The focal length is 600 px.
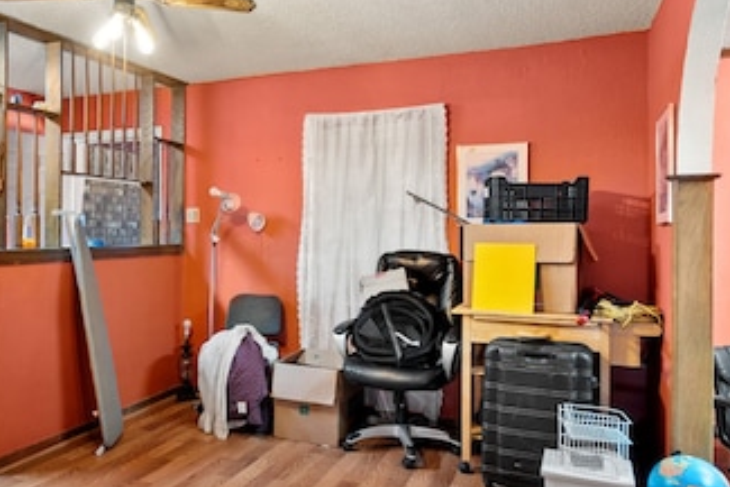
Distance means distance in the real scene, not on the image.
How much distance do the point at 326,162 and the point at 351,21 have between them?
1.21 meters

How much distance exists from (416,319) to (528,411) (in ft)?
2.78

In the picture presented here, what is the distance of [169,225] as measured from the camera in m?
4.90

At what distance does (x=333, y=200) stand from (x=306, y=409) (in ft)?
5.09

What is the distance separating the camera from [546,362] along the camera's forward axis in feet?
10.6

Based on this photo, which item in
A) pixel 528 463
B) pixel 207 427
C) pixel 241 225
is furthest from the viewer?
pixel 241 225

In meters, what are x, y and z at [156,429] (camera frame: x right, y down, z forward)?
(-1.43, 1.27, 3.94)

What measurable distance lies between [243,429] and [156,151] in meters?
2.28

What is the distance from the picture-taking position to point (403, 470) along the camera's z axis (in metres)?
3.54

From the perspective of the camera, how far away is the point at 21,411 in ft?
10.7

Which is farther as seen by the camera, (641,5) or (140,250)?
(140,250)

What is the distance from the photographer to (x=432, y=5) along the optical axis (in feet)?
11.2

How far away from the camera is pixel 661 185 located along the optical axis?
11.0 feet

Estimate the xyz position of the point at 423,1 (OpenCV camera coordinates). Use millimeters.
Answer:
(288, -1313, 3346)

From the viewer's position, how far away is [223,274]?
4.93 meters

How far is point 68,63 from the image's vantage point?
4.53 m

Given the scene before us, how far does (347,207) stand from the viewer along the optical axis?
179 inches

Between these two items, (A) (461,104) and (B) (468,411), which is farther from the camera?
(A) (461,104)

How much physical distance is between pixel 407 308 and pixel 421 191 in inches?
38.7

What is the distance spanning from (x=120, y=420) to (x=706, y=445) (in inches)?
124

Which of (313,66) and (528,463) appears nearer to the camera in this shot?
(528,463)

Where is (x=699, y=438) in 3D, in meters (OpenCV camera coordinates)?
(1.39, 0.83, 2.84)

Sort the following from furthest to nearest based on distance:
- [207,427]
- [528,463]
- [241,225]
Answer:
[241,225] → [207,427] → [528,463]
